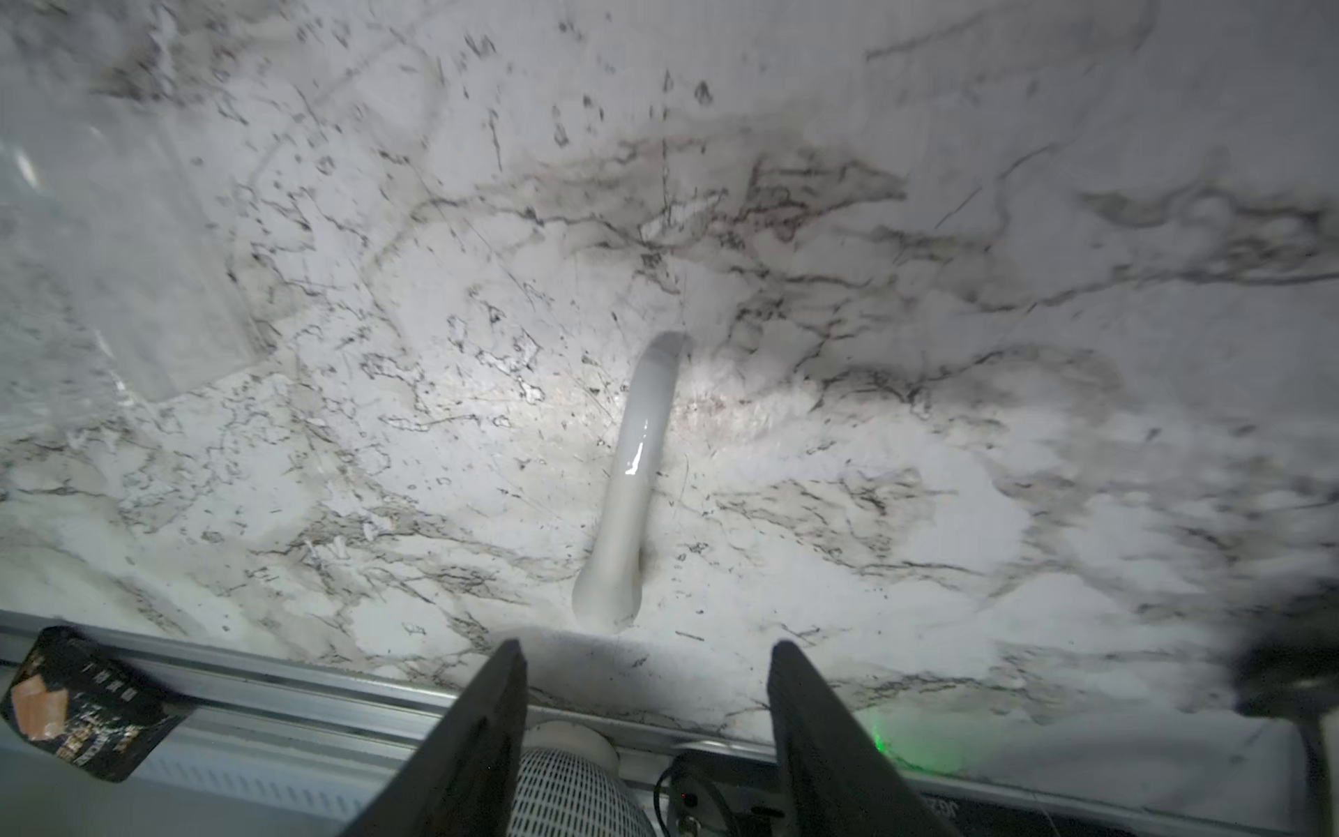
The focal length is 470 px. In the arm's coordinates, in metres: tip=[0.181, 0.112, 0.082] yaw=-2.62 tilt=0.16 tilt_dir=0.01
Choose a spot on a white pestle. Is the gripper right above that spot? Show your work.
White pestle: pixel (637, 471)
Spot straight below the gripper: (674, 476)
Offset right in the image ≈ -0.011 m
Offset up in the image ≈ 0.005 m
Image right, in the arm's axes = (cos(yaw), sin(yaw)) = (cos(-2.62), sin(-2.62)) = (-0.867, -0.498)
Image up, in the arm's axes = (-sin(yaw), cos(yaw)) = (0.498, -0.867)
Move = offset right × image right + offset up × image up = -0.011 × (-0.867, -0.498) + 0.005 × (0.498, -0.867) = (0.012, 0.001) m
Target = tip + move = (0.181, 0.112) + (0.012, 0.001) = (0.193, 0.113) m
Length of the move = √(0.012² + 0.001²) = 0.012 m
Lined up (within 0.02 m)? 0.012 < 0.02, so yes
